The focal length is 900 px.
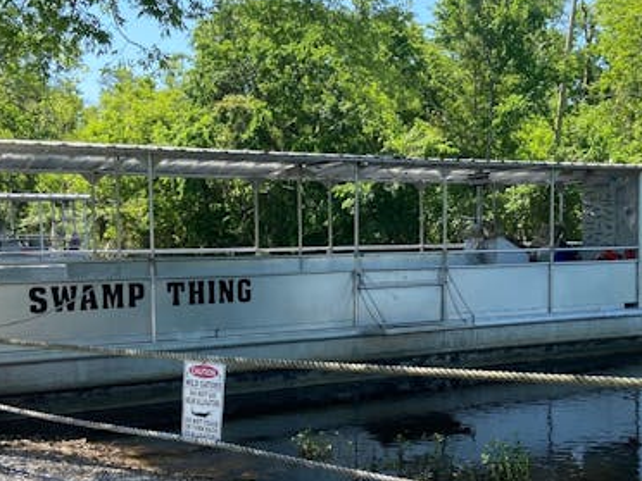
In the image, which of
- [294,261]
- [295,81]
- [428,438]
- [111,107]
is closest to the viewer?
[428,438]

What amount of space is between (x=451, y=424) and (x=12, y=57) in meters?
7.15

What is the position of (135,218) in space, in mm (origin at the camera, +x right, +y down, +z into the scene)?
(-7157, -838, 36098)

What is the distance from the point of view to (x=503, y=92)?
37981 millimetres

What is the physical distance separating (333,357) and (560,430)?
420 centimetres

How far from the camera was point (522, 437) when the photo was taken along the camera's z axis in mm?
11257

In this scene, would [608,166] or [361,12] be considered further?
[608,166]

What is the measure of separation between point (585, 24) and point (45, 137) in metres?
33.4

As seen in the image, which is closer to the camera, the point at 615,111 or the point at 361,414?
the point at 361,414

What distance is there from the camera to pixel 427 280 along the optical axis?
1564 centimetres

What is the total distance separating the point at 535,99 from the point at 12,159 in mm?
29983

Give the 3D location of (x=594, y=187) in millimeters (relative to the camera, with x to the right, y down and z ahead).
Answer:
(5697, -1121, 18515)

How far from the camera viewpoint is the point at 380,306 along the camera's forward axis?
15229 mm

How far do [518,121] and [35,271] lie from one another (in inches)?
1117

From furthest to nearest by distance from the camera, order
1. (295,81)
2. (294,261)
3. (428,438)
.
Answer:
(295,81), (294,261), (428,438)

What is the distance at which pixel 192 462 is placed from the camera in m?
8.69

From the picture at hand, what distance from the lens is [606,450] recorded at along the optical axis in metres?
10.4

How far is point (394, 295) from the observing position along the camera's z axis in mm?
15327

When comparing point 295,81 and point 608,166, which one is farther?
point 295,81

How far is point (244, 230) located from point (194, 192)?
231 cm

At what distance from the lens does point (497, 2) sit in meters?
36.8

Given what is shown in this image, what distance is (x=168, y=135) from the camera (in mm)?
35463

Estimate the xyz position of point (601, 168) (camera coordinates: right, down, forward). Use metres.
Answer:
(5.25, -1.36, 16.64)
